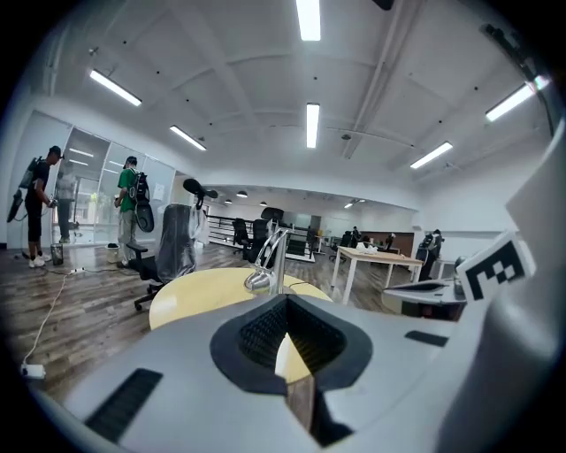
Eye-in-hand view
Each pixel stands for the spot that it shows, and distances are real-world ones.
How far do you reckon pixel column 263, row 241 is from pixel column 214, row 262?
5.2 ft

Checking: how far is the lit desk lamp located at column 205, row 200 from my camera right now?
Can't see any lit desk lamp

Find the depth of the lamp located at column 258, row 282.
1.1 ft

